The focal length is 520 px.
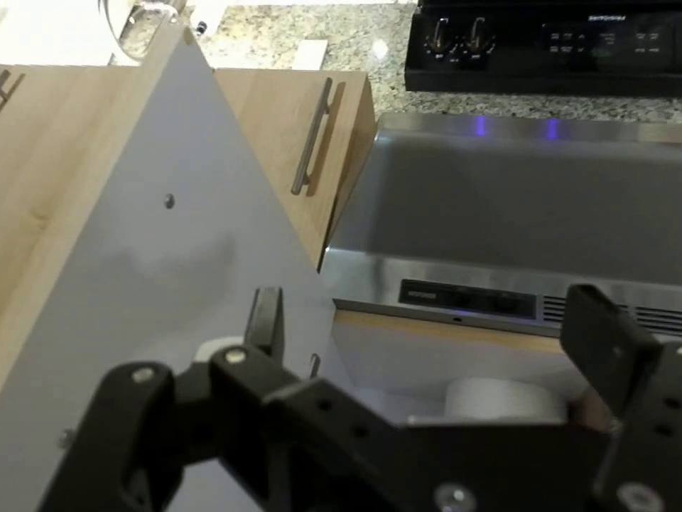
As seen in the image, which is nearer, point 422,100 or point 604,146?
point 604,146

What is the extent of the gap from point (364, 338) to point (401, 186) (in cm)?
19.1

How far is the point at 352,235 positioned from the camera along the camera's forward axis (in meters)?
0.606

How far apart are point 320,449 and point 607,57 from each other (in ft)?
3.658

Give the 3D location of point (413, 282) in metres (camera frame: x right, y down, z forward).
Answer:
(0.083, 0.031, 0.604)

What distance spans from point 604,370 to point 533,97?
1.041m

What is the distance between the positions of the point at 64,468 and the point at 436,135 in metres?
0.471

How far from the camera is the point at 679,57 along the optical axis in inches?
38.08

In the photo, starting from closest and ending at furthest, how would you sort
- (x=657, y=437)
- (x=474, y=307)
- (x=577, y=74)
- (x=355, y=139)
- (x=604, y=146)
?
(x=657, y=437), (x=604, y=146), (x=474, y=307), (x=355, y=139), (x=577, y=74)

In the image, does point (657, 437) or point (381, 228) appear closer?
point (657, 437)

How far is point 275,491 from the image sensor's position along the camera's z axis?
0.099 metres

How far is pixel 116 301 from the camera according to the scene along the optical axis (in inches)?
9.32

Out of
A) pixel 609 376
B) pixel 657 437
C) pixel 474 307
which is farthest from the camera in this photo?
pixel 474 307

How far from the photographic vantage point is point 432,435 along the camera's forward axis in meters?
0.091

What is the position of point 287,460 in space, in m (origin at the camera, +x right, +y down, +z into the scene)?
(-0.010, 0.038, 0.095)

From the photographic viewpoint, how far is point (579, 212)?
535mm

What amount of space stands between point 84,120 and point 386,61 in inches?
28.02

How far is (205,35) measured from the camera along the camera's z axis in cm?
132.4

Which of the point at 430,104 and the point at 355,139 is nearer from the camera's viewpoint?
the point at 355,139

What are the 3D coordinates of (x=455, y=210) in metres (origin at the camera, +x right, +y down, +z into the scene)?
(0.122, -0.048, 0.559)

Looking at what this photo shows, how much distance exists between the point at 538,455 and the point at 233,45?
136.1 centimetres

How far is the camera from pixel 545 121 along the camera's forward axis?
49.6 centimetres

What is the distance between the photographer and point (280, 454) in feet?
0.311
